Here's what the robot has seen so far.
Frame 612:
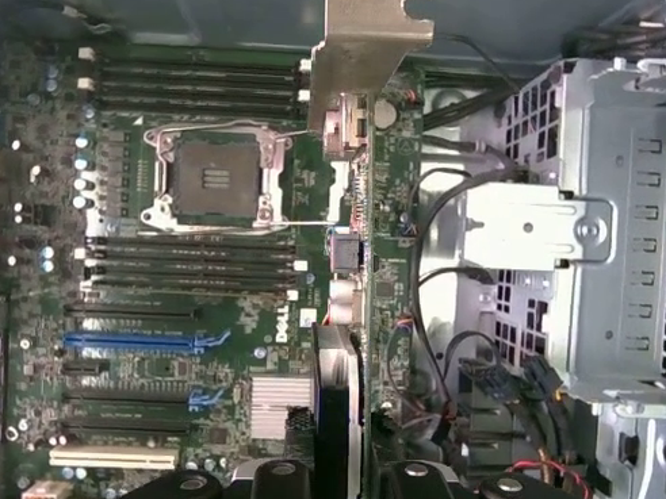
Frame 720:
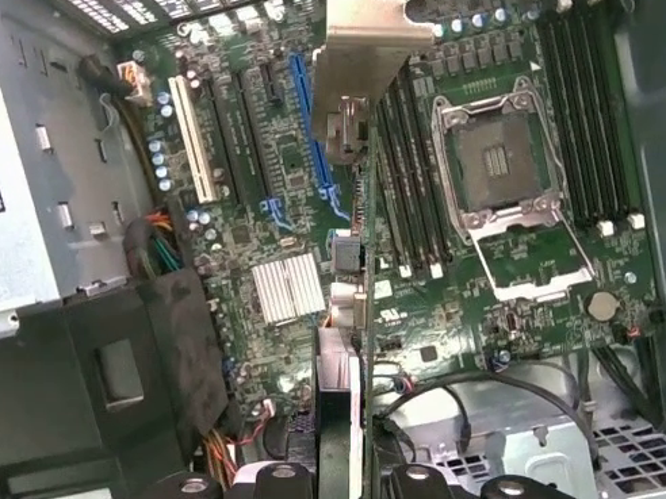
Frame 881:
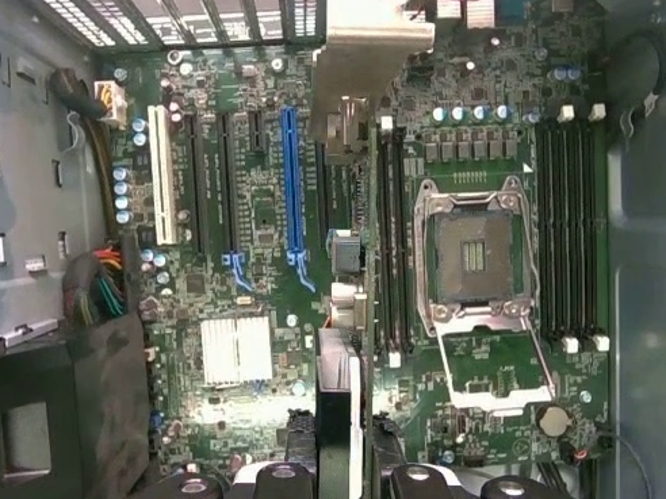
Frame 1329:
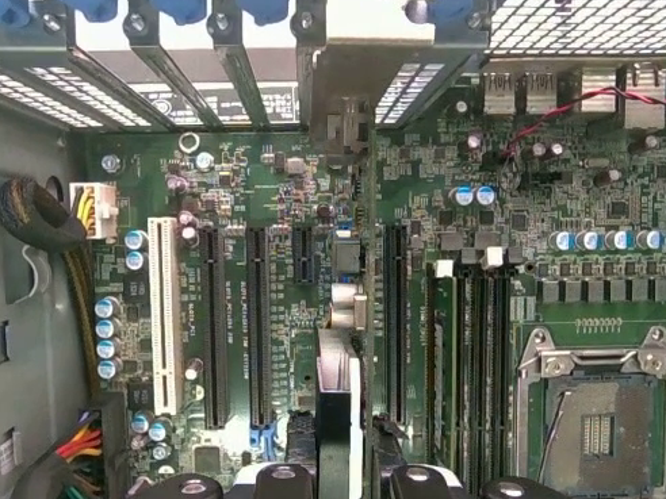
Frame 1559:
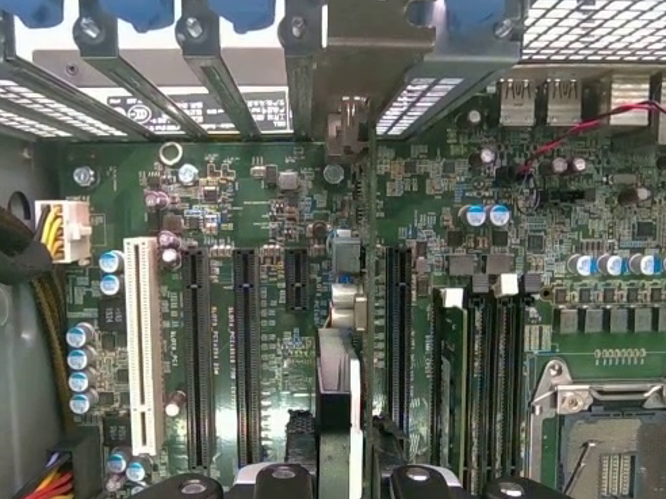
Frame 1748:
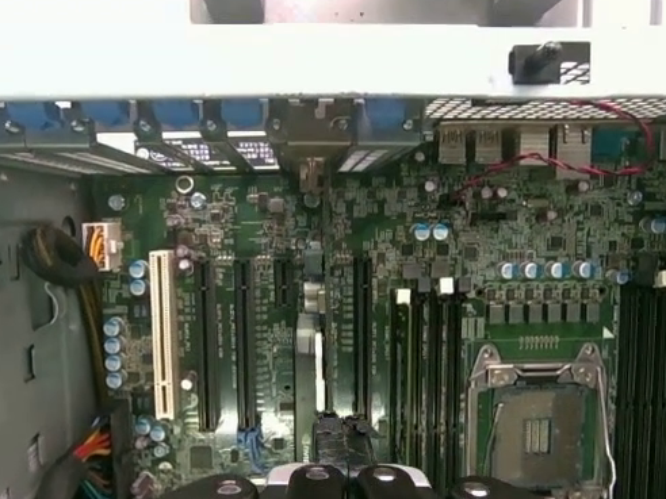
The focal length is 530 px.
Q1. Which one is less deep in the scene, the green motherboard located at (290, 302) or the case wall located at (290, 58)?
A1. the case wall

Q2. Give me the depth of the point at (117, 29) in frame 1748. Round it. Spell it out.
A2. twelve centimetres

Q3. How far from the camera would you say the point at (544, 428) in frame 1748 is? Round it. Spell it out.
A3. twenty-nine centimetres

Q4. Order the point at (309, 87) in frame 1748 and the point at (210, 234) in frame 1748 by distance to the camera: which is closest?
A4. the point at (309, 87) in frame 1748

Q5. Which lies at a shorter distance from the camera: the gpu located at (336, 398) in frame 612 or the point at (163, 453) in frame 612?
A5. the gpu located at (336, 398) in frame 612

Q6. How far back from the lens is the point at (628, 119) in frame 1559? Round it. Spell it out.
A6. nineteen centimetres

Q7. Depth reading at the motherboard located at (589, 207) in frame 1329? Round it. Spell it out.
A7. twenty-five centimetres

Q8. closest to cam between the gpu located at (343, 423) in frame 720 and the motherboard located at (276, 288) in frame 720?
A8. the gpu

